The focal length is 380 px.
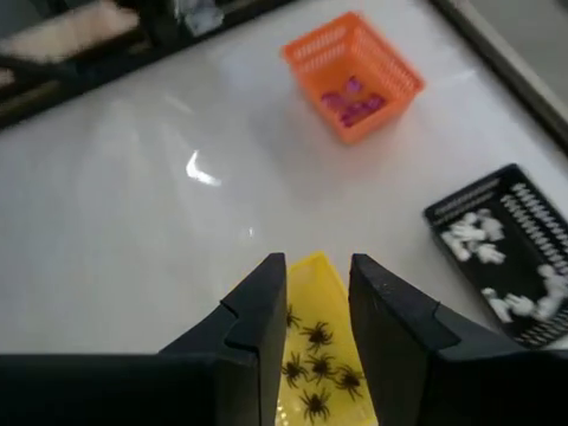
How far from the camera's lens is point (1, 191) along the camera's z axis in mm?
532

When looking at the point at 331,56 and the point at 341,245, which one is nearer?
the point at 341,245

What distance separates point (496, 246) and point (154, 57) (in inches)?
21.07

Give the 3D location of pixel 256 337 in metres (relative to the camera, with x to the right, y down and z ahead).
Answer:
(-0.005, 0.020, 0.063)

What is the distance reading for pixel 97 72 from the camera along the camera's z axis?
1.882ft

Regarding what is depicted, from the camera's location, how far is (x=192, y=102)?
0.543 meters

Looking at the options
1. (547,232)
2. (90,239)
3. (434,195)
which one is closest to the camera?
(547,232)

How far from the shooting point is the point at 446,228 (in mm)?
411

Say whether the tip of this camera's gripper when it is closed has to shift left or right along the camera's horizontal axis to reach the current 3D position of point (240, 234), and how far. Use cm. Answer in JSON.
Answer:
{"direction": "left", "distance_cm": 6.3}

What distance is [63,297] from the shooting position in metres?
0.457

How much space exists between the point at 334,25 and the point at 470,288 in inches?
13.89

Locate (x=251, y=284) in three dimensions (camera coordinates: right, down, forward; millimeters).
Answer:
(-7, 16, 85)

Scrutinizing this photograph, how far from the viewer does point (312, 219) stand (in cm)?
45.0

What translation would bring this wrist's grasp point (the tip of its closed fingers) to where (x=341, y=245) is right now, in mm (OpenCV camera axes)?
(53, 18, 325)

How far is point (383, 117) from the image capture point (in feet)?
1.488

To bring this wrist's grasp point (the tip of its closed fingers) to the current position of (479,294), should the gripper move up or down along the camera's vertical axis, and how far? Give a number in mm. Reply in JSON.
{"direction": "down", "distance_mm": 57}

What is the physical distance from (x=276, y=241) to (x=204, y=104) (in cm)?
23.0

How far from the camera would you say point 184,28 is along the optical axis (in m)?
0.585

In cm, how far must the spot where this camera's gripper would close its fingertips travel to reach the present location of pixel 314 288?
31.2

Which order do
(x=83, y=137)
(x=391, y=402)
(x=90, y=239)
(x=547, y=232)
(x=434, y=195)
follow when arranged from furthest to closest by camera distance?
(x=83, y=137)
(x=90, y=239)
(x=434, y=195)
(x=547, y=232)
(x=391, y=402)

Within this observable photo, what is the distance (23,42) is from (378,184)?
24.59 inches

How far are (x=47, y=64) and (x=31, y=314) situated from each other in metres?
0.351

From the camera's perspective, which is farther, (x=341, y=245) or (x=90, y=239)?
(x=90, y=239)

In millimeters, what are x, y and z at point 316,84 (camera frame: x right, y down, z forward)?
(44, -173, 518)

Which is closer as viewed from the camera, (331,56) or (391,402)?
(391,402)

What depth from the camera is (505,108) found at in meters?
0.472

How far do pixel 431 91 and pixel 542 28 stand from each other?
1.474m
